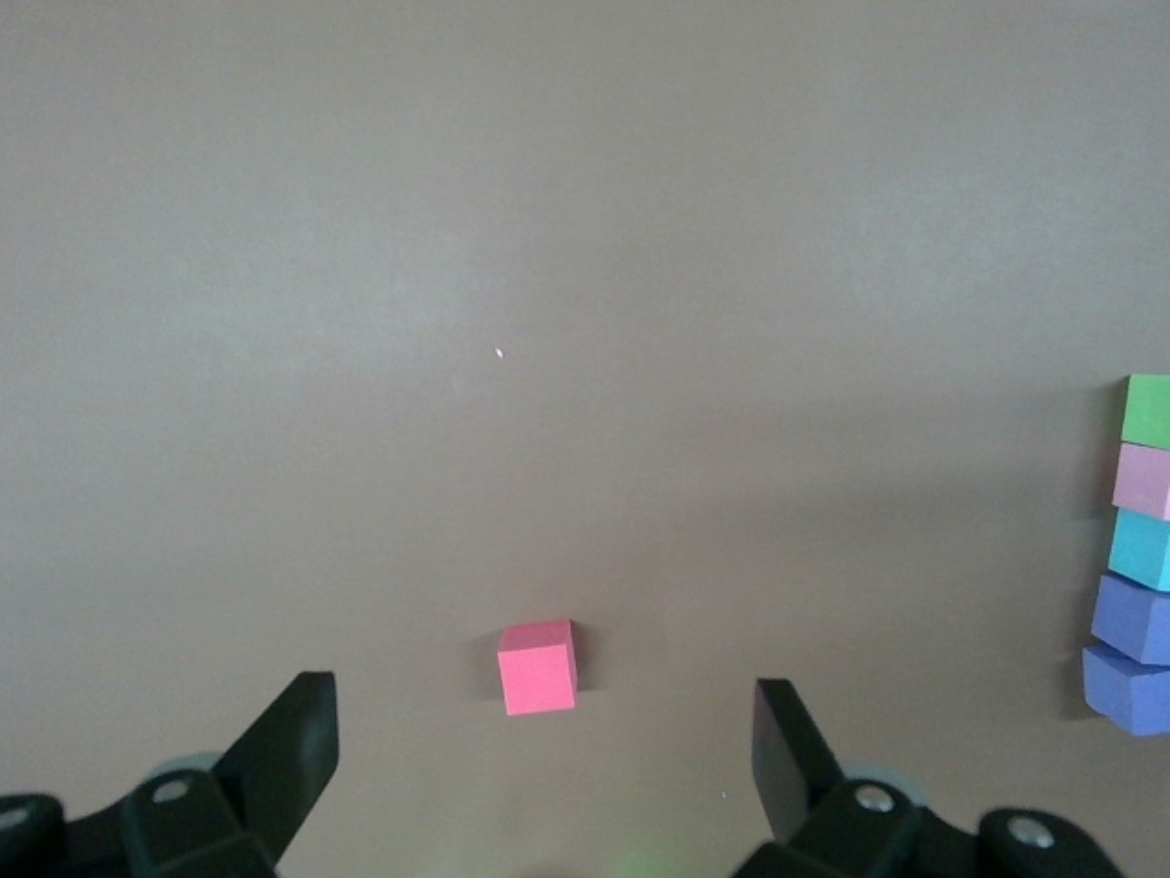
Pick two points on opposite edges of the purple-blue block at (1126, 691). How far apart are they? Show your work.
Physical size ≈ 6.4 cm
Endpoints: (1126, 657), (1126, 730)
Apparent size = 730 - 657 = 73 px
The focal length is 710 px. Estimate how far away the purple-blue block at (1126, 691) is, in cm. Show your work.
Distance from the camera = focal length × physical size / apparent size = 710 × 6.4 / 73 = 62.2 cm
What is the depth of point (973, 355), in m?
0.63
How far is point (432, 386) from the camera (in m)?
0.63
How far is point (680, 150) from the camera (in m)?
0.60
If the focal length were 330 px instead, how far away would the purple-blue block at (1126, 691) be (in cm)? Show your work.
Distance from the camera = focal length × physical size / apparent size = 330 × 6.4 / 73 = 28.9 cm
